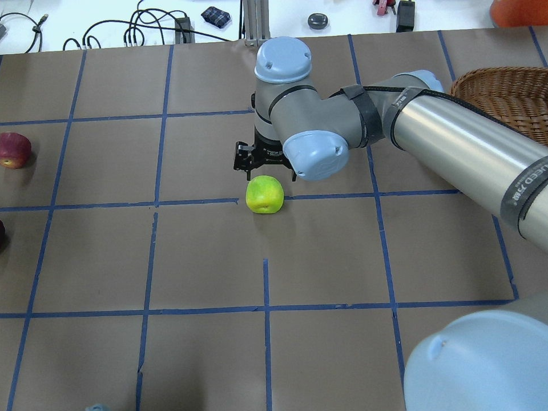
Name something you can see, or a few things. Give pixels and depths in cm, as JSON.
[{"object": "red small tool", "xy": [381, 5], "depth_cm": 120.3}, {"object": "orange cylinder container", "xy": [503, 13], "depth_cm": 110.8}, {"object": "dark round puck", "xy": [317, 20], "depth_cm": 117.8}, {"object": "black power adapter", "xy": [406, 9], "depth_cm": 117.6}, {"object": "blue checkered pouch", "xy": [220, 18], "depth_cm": 120.8}]
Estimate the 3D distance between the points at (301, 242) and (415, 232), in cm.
23.8
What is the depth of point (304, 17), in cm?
120.5
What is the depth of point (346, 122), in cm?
50.8
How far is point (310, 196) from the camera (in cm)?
87.8
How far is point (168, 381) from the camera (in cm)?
74.2
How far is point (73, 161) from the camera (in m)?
0.95
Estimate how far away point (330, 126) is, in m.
0.50
